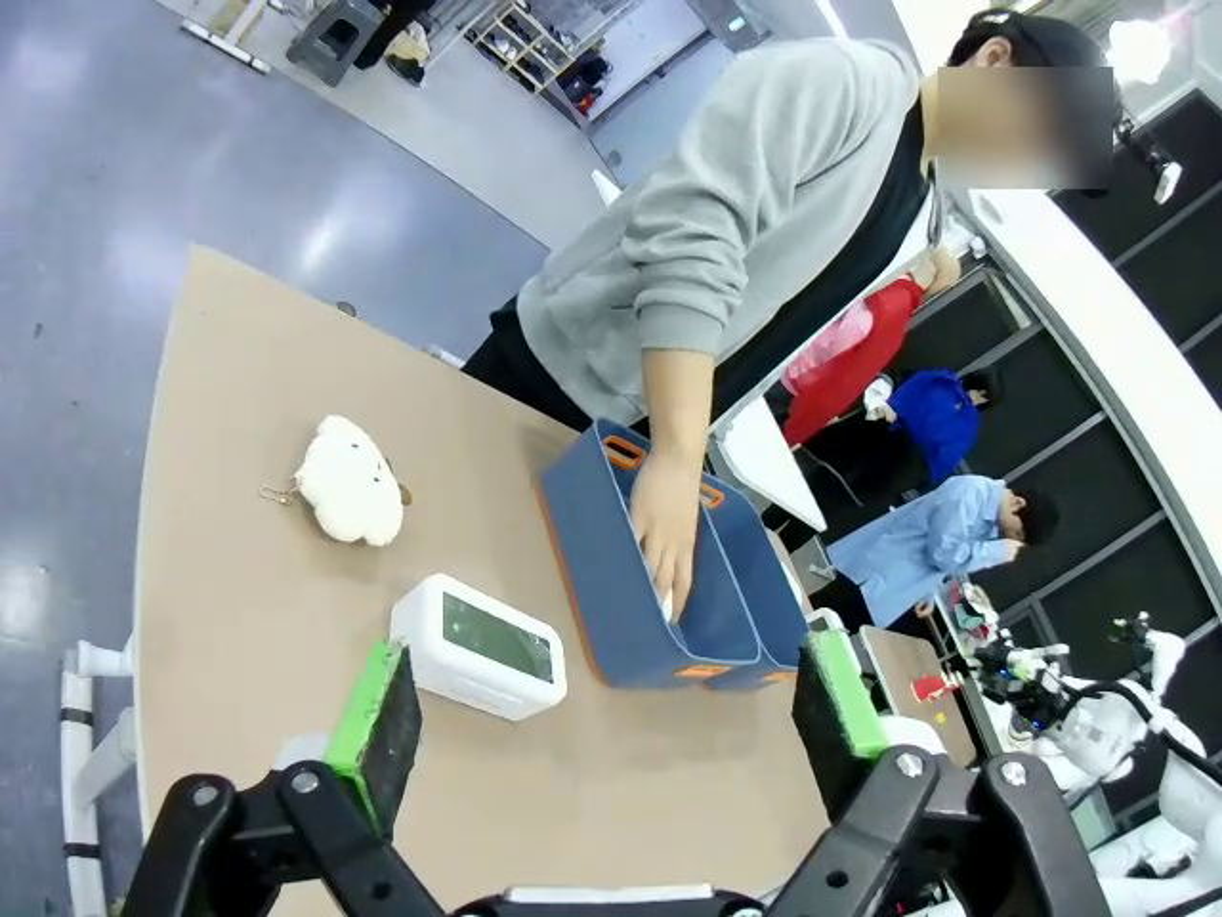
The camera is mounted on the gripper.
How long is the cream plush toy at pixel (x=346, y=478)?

3.7 inches

